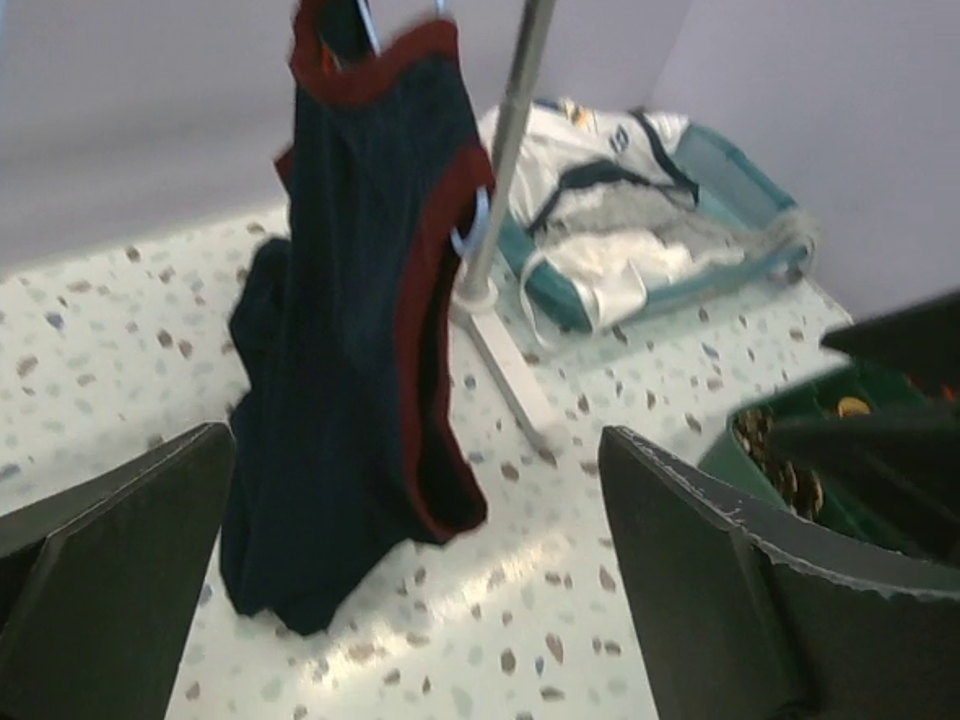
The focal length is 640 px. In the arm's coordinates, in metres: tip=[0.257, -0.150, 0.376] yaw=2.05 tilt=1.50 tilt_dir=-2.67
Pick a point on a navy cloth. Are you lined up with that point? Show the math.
Navy cloth: at (353, 468)
Where the gripper would land if it went straight down: (355, 692)
Offset right in the picture ≈ -0.015 m
Offset up in the picture ≈ 0.132 m
Picture right, in the arm's axes = (cos(yaw), sin(yaw)) = (cos(2.05), sin(2.05)) = (-0.461, 0.887)
Picture up, in the arm's axes = (-sin(yaw), cos(yaw)) = (-0.887, -0.461)
Move = offset right × picture right + offset up × picture up = -0.015 × (-0.461, 0.887) + 0.132 × (-0.887, -0.461) = (-0.110, -0.074) m
New position = tip + move = (0.257, -0.150) + (-0.110, -0.074) = (0.147, -0.224) m
Distance to move = √((-0.110)² + (-0.074)²) = 0.133 m
Lined up (within 0.02 m)? 0.133 ≥ 0.02, so no
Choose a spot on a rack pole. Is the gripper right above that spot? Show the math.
Rack pole: at (528, 64)
Where the gripper would land if it went straight down: (355, 692)
Offset right in the picture ≈ 0.082 m
Offset up in the picture ≈ 0.352 m
Picture right, in the arm's axes = (cos(yaw), sin(yaw)) = (cos(2.05), sin(2.05)) = (-0.461, 0.887)
Picture up, in the arm's axes = (-sin(yaw), cos(yaw)) = (-0.887, -0.461)
Move = offset right × picture right + offset up × picture up = 0.082 × (-0.461, 0.887) + 0.352 × (-0.887, -0.461) = (-0.350, -0.090) m
New position = tip + move = (0.257, -0.150) + (-0.350, -0.090) = (-0.093, -0.240) m
Distance to move = √((-0.350)² + (-0.090)²) = 0.361 m
Lined up (within 0.02 m)? 0.361 ≥ 0.02, so no
